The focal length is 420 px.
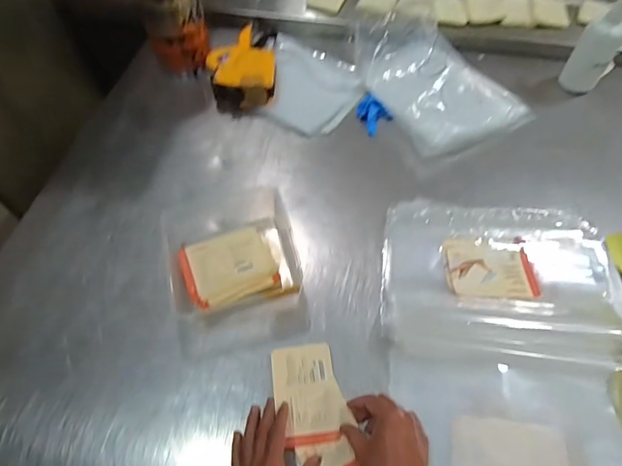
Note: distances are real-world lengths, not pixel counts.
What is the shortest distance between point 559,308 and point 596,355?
0.244 feet

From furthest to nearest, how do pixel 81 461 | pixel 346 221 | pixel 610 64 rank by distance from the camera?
pixel 610 64 > pixel 346 221 > pixel 81 461

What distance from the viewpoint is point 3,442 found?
551mm

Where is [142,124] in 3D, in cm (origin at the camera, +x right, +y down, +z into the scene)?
(-36.3, -23.3, 90.9)

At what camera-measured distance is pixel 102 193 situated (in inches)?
31.23

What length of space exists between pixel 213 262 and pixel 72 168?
1.268 ft

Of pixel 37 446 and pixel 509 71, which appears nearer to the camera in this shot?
pixel 37 446

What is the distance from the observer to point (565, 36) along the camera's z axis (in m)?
0.942

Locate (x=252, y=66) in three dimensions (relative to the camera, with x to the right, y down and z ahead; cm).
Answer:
(-12.1, -34.7, 88.1)

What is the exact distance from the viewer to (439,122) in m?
0.806

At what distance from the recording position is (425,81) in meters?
0.852

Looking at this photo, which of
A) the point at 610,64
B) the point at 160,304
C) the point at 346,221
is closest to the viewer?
the point at 160,304

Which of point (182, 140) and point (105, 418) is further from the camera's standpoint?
point (182, 140)

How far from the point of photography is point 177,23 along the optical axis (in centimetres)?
85.1

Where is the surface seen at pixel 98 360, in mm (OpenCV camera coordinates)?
(-308, 185, 612)

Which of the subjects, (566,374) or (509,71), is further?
(509,71)

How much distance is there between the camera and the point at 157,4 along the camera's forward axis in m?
0.820

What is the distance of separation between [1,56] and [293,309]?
3.009 ft

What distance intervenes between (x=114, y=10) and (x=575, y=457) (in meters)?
1.547

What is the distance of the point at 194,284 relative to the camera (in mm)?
649

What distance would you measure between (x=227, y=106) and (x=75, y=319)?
0.492 metres

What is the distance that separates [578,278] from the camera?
0.671m

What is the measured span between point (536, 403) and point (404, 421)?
0.199 metres
